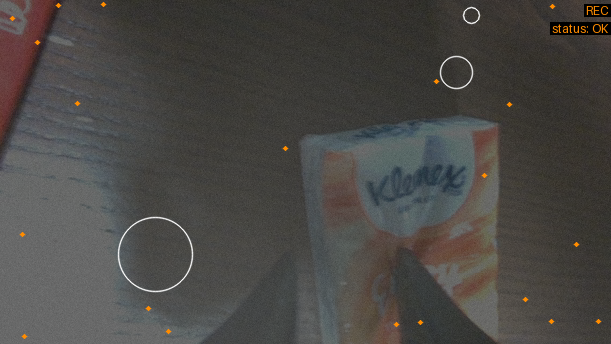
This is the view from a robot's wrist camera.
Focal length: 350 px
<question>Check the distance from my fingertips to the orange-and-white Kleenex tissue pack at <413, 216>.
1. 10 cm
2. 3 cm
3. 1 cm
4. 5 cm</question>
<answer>2</answer>
